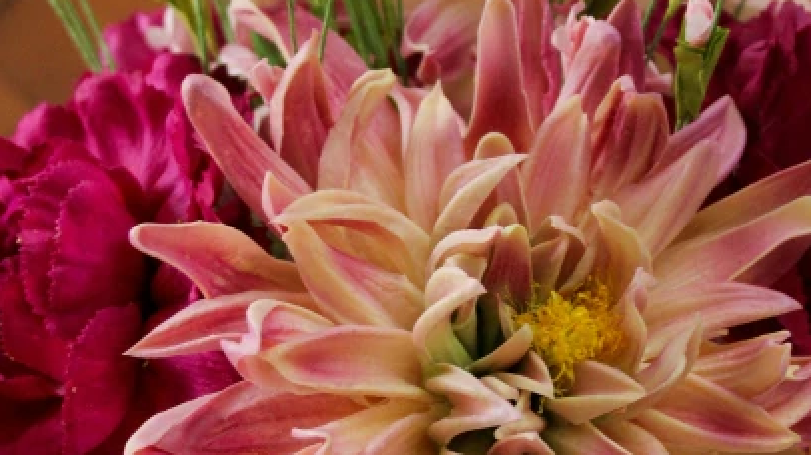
How wide is the dahlia yellow center, for grasping purposes?
Answer: 1.4 centimetres.
